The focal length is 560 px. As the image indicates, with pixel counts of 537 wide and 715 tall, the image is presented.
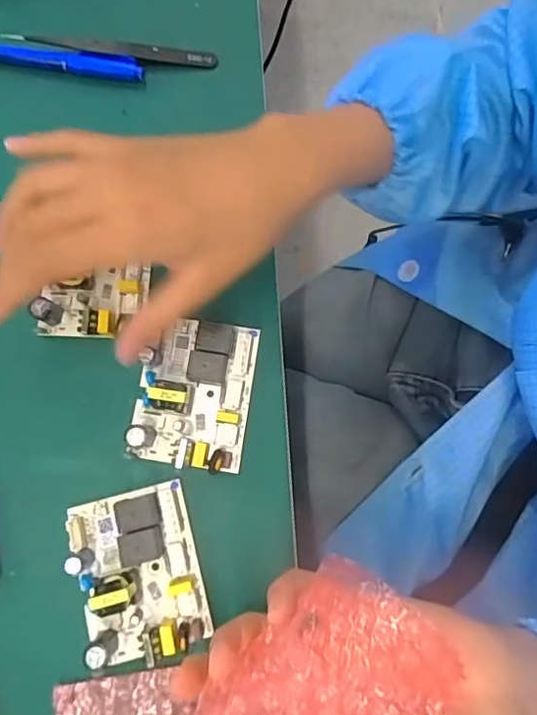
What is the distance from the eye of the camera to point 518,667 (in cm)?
25.2

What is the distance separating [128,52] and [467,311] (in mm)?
297

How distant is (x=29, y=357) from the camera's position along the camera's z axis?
315 millimetres

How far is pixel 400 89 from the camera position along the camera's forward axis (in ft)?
0.940

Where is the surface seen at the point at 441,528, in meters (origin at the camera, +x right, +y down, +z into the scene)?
(0.119, 0.115, 0.398)

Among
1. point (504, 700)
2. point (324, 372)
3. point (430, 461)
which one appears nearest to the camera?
point (504, 700)

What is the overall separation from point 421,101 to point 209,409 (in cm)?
20.0

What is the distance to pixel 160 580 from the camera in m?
0.299

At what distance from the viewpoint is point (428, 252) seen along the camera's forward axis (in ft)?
1.530

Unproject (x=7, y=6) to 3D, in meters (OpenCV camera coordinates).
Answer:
(-0.181, -0.245, 0.364)

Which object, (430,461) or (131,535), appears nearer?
(131,535)

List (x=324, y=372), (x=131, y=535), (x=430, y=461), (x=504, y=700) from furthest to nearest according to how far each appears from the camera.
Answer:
(x=324, y=372) > (x=430, y=461) > (x=131, y=535) > (x=504, y=700)

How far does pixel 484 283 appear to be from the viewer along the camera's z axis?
0.427 metres

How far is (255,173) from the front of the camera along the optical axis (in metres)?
0.253

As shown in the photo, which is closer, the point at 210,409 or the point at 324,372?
the point at 210,409

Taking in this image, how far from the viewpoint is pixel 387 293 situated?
0.479 metres

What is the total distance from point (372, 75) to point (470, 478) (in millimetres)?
268

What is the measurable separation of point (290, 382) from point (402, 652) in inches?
9.50

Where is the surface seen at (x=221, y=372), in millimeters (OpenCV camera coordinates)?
(-26, 6, 302)

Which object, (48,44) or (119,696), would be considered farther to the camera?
(48,44)

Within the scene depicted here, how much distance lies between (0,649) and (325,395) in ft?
0.907

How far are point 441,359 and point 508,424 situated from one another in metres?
0.093

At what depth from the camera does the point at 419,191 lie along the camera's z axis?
0.310m
